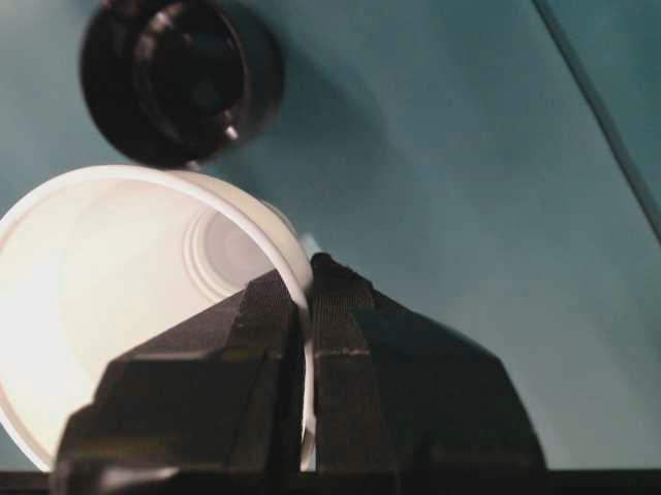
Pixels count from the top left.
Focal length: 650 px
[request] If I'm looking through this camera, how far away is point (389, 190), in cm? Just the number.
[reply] 32.3
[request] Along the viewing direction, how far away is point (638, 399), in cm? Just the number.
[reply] 33.3
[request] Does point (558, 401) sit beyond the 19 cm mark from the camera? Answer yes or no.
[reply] Yes.
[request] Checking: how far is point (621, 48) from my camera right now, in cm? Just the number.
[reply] 28.8
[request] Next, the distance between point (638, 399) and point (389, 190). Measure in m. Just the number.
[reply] 0.169
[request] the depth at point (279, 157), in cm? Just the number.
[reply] 32.7
